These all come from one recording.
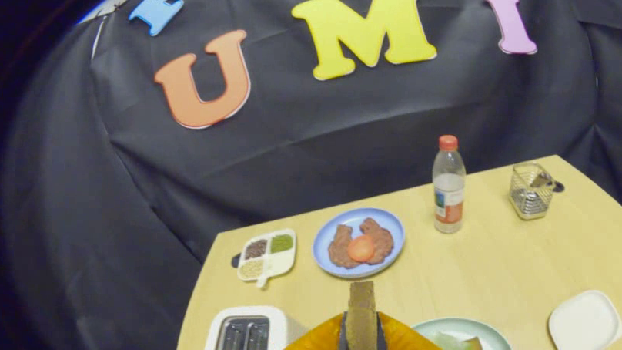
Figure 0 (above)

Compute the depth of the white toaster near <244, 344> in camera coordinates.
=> 8.7 inches.
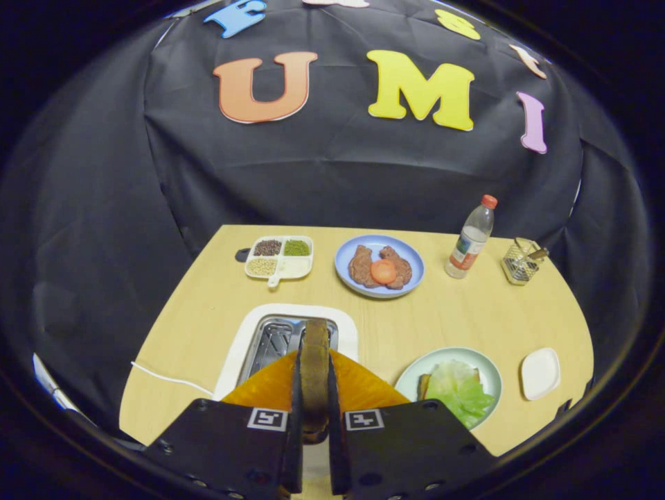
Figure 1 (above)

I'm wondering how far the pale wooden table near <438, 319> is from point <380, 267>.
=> 7.3 inches.
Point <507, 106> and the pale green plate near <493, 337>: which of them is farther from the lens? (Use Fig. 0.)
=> Point <507, 106>.
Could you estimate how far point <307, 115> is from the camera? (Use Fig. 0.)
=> 27.9 inches.
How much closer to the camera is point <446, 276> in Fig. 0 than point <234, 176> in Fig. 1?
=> 10.2 inches.
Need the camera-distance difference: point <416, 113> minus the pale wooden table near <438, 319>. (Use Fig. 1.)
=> 5.0 inches.
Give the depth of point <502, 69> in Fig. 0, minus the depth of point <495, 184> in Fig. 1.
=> -4.1 inches.
